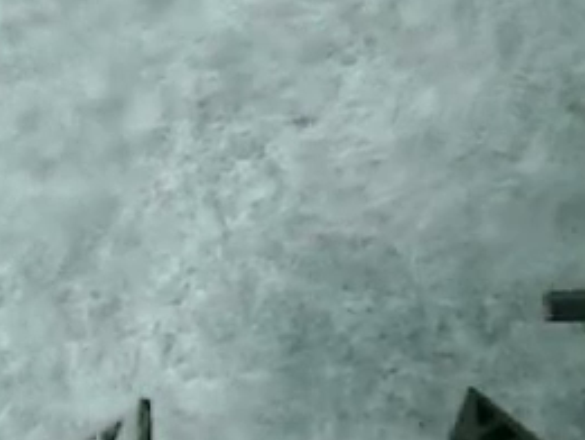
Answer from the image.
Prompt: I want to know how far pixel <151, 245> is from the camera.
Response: Pixel <151, 245> sits about 6.2 in away.

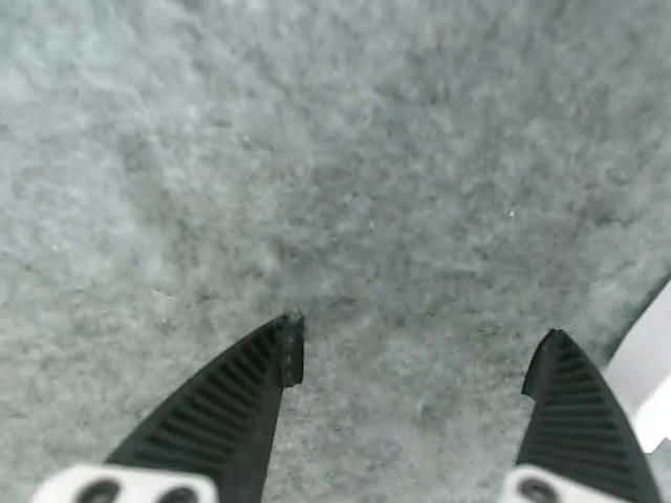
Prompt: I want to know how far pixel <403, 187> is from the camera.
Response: Pixel <403, 187> sits about 4.3 in away.

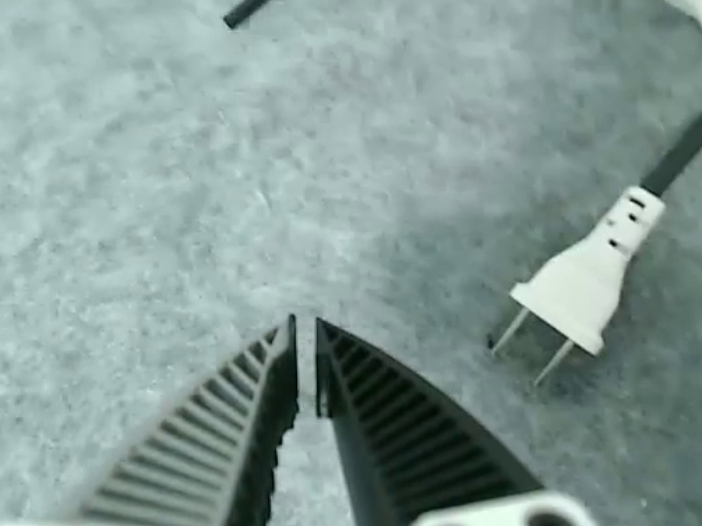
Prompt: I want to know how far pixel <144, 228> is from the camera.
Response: Pixel <144, 228> sits about 6.8 in away.

